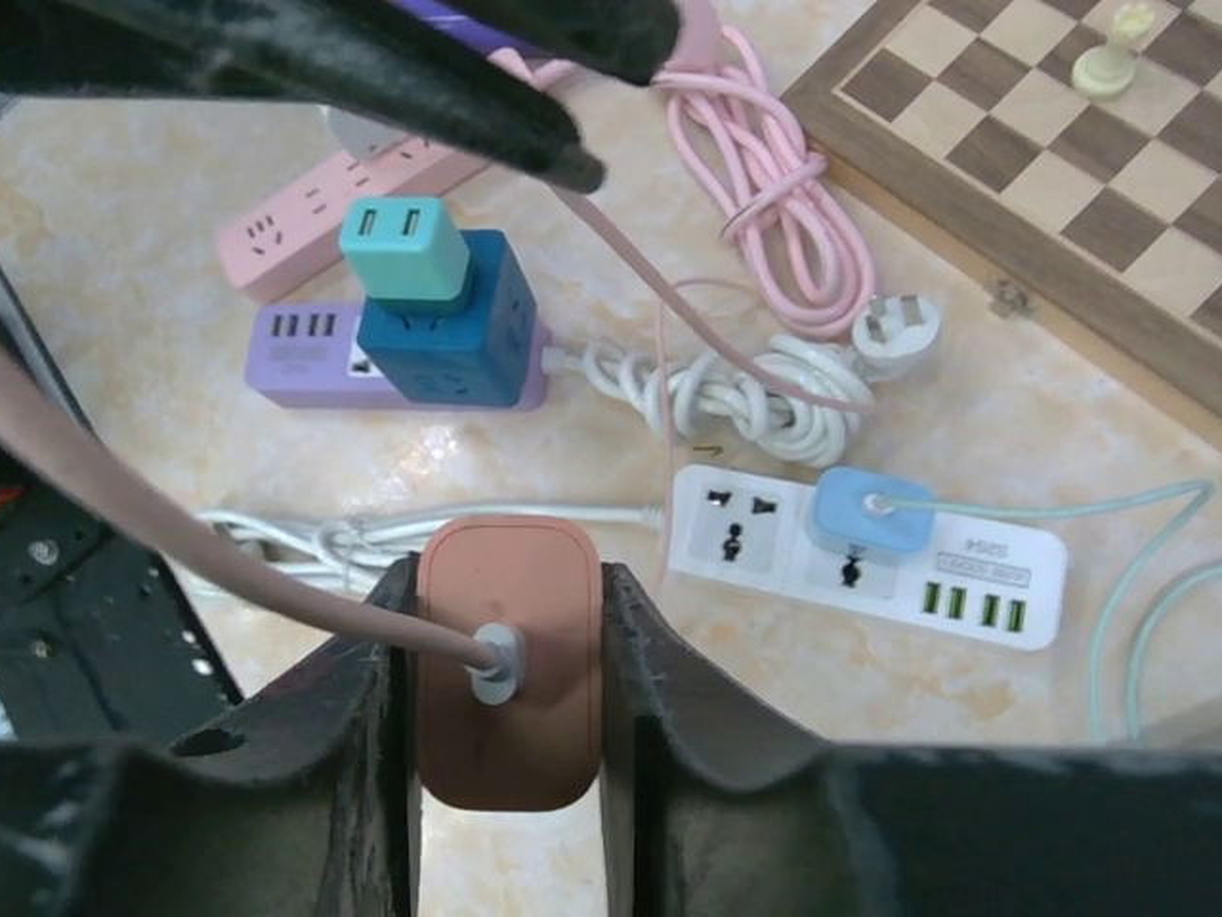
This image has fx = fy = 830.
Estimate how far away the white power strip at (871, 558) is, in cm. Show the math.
Real size ≈ 15.6 cm
Endpoints: (670, 520), (1062, 595)
Size in the image = √((1062 - 670)² + (595 - 520)²) = 399 px
Distance from the camera = focal length · real size / size in the image = 830 · 15.6 / 399 = 32.5 cm
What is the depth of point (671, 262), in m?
0.43
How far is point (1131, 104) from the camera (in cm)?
36.6
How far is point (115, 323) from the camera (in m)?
0.51
